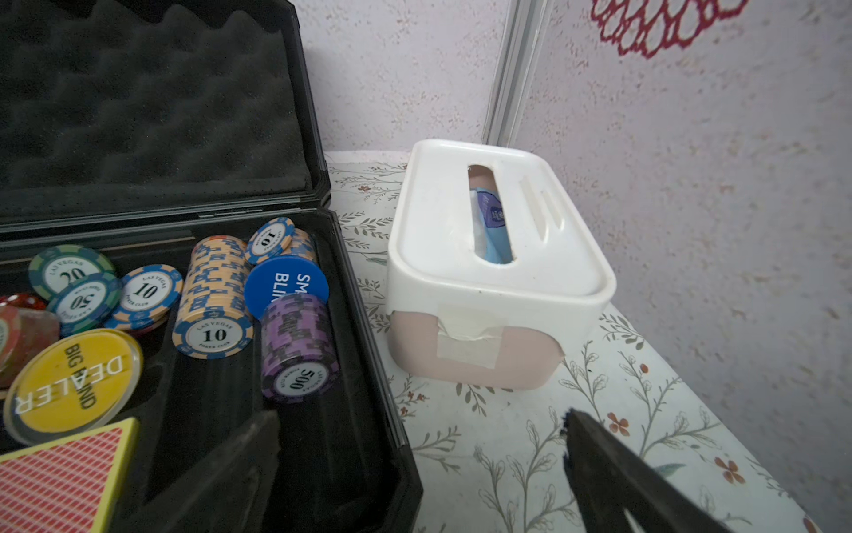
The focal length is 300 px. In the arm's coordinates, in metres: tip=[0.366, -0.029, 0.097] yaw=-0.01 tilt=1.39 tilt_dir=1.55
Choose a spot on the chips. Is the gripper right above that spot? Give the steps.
Chips: pixel (211, 318)
Where the gripper would land: (417, 479)
Gap right in the image ~ -0.120 m
Gap up in the image ~ 0.071 m
Image right, in the arm's axes = (cos(yaw), sin(yaw)) = (cos(-0.01), sin(-0.01)) = (1.000, -0.010)
Image up, in the arm's axes = (-sin(yaw), cos(yaw)) = (0.010, 1.000)
Move = gap right * image right + gap up * image up = -0.120 * (1.000, -0.010) + 0.071 * (0.010, 1.000) = (-0.119, 0.072) m
Goal = tip + move = (0.366, -0.029) + (-0.119, 0.072) = (0.247, 0.043) m
Length of the move = sqrt((-0.119)**2 + 0.072**2) = 0.139 m
Lined up (within 0.02 m)? 0.139 >= 0.02, so no
